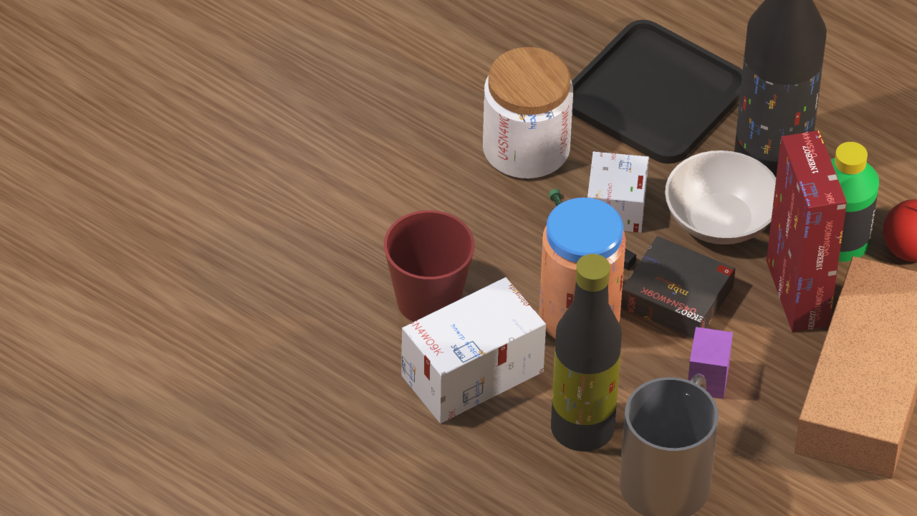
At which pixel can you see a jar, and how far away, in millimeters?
[527, 112], 3747 millimeters

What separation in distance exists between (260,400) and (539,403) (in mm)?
263

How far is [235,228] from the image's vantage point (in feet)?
12.38

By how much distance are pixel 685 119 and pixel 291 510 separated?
0.62 m

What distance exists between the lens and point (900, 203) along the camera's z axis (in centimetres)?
374.6

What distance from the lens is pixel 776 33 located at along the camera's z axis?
12.035ft

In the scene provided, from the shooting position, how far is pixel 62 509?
355.1 centimetres

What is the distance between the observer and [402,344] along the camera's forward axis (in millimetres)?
3620

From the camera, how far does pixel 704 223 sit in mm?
3782

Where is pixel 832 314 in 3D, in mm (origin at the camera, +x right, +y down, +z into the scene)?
(359, 55, 3715)

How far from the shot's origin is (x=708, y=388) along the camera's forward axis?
11.938 feet

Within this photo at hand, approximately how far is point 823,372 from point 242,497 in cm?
55.2

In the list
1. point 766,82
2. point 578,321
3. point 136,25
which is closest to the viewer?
point 578,321

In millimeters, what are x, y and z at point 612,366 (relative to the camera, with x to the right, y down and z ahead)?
(140, 99, 3522)

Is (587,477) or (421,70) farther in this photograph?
(421,70)

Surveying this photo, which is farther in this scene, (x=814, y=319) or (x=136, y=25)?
(x=136, y=25)

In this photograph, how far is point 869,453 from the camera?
3.57 meters

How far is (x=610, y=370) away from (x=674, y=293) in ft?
0.64
